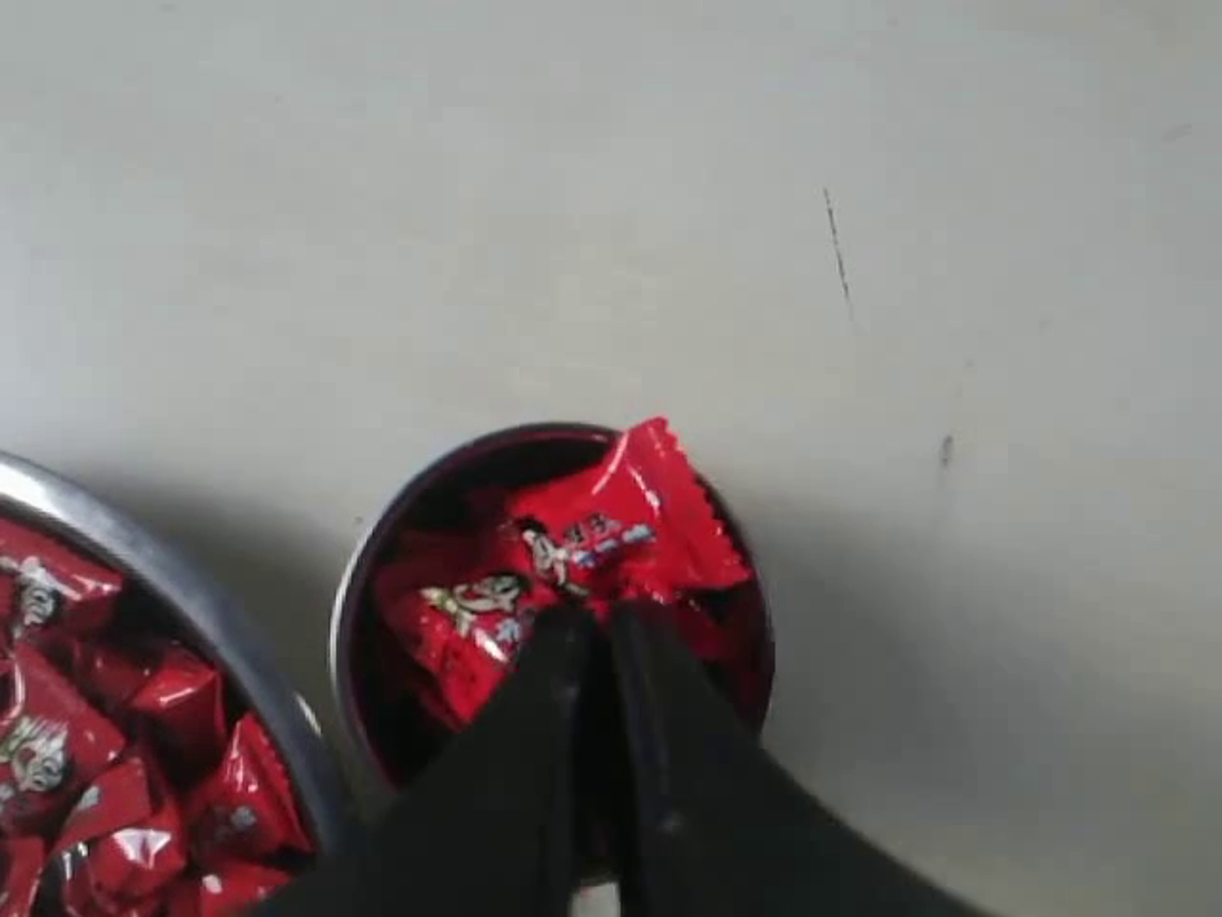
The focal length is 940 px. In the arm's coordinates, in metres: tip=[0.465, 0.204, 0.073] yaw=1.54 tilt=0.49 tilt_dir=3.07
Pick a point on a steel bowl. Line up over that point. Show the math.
Steel bowl: at (44, 501)
Spot straight below the gripper: (587, 613)
Offset right in the image ≈ -0.104 m
Offset up in the image ≈ 0.022 m
Image right, in the arm's axes = (cos(yaw), sin(yaw)) = (cos(1.54), sin(1.54)) = (0.031, 1.000)
Image up, in the arm's axes = (-sin(yaw), cos(yaw)) = (-1.000, 0.031)
Move = offset right · image right + offset up · image up = -0.104 · (0.031, 1.000) + 0.022 · (-1.000, 0.031) = (-0.025, -0.103) m
Target = tip + move = (0.465, 0.204) + (-0.025, -0.103) = (0.440, 0.101) m
Distance to move = √((-0.025)² + (-0.103)²) = 0.106 m
Already lined up (within 0.02 m)? 0.106 ≥ 0.02, so no
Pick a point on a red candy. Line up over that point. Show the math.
Red candy: at (243, 810)
Spot straight below the gripper: (587, 613)
Offset right in the image ≈ -0.068 m
Offset up in the image ≈ -0.037 m
Image right, in the arm's axes = (cos(yaw), sin(yaw)) = (cos(1.54), sin(1.54)) = (0.031, 1.000)
Image up, in the arm's axes = (-sin(yaw), cos(yaw)) = (-1.000, 0.031)
Move = offset right · image right + offset up · image up = -0.068 · (0.031, 1.000) + (-0.037) · (-1.000, 0.031) = (0.035, -0.069) m
Target = tip + move = (0.465, 0.204) + (0.035, -0.069) = (0.500, 0.135) m
Distance to move = √(0.035² + (-0.069)²) = 0.077 m
Already lined up (within 0.02 m)? 0.077 ≥ 0.02, so no
